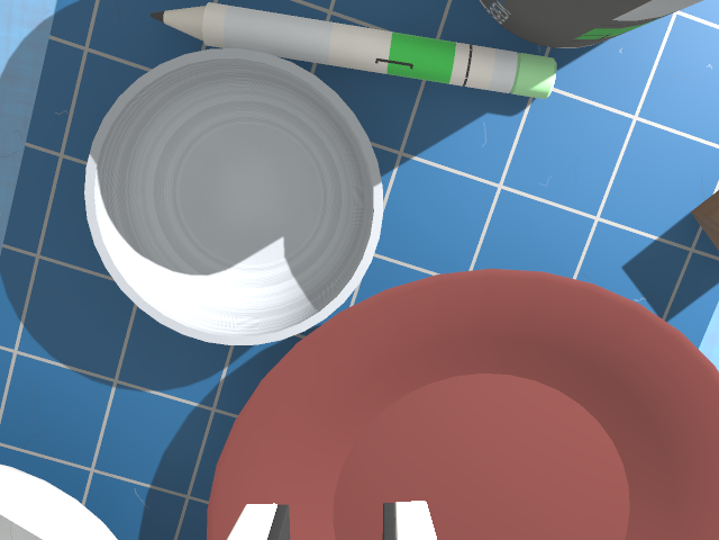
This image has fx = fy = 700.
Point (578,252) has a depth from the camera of two hundred fifty-one millimetres.
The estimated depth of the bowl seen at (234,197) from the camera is two hundred forty-eight millimetres.
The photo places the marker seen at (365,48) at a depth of two hundred twenty-seven millimetres.
